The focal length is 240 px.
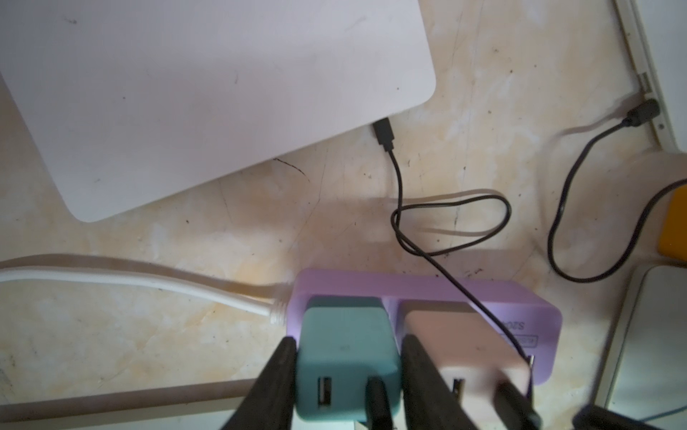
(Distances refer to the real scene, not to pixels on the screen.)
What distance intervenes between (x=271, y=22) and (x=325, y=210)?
0.316ft

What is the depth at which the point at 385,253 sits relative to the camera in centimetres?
15.7

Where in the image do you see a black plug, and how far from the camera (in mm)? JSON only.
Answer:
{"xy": [375, 399], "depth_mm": 76}

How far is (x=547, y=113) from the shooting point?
0.150 metres

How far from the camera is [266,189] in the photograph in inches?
5.79

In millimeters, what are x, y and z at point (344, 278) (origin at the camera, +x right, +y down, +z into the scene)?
(-1, 37, 146)

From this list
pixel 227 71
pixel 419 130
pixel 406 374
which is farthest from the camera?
pixel 419 130

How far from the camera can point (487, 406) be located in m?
0.092

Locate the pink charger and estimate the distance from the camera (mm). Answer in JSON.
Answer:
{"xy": [457, 342], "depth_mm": 99}

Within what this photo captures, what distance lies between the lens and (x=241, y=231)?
0.150m

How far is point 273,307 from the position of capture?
156mm

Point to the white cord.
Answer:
(149,283)

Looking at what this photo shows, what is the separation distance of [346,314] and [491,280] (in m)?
0.111

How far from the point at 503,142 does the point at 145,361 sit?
0.878 ft

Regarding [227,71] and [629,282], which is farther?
[629,282]

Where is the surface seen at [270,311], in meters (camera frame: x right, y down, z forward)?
(-0.049, 0.060, 0.156)

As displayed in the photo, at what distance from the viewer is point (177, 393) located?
164 millimetres

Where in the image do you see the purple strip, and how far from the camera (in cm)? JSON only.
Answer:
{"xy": [409, 290], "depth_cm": 13.9}

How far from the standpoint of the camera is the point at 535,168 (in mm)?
155

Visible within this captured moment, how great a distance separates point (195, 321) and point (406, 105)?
18.1 cm

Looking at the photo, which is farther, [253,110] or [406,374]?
[253,110]
